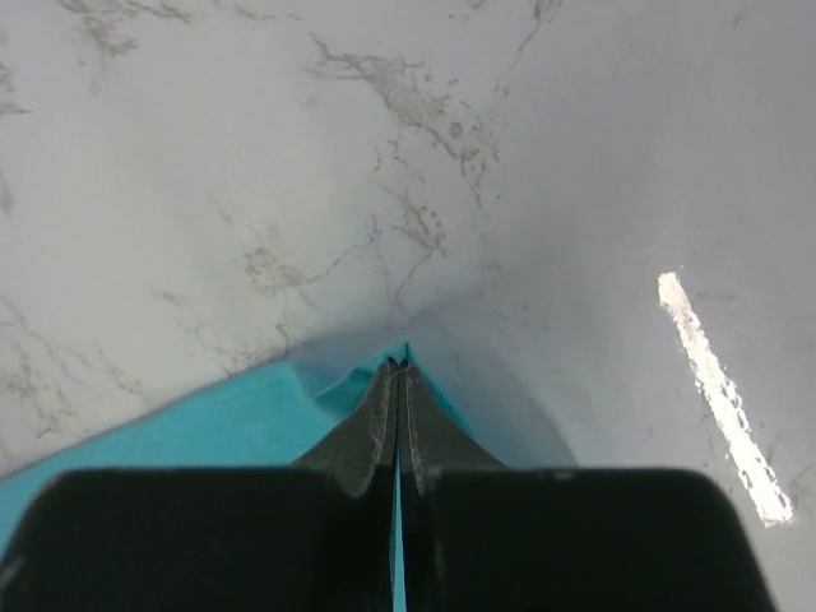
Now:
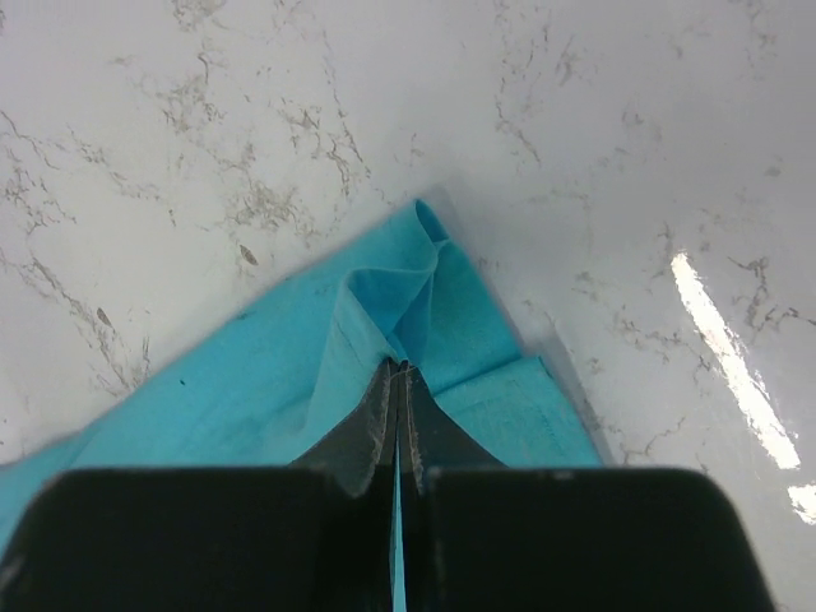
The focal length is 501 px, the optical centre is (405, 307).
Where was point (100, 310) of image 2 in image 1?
hidden
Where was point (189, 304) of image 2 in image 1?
hidden
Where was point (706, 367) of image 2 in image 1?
out of view
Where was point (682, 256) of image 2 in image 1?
out of view
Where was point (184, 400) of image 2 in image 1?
out of view
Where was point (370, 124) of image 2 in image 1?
hidden
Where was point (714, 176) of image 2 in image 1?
out of view
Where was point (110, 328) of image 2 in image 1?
hidden
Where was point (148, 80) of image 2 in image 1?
[205, 328]
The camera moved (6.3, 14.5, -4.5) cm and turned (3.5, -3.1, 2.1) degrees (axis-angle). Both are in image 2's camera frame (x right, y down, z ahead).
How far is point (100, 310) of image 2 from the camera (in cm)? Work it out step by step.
In image 1: hidden, so can't triangulate
Depth ≈ 31.1 cm
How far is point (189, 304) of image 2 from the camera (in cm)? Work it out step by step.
In image 1: hidden, so can't triangulate
Depth ≈ 27.7 cm
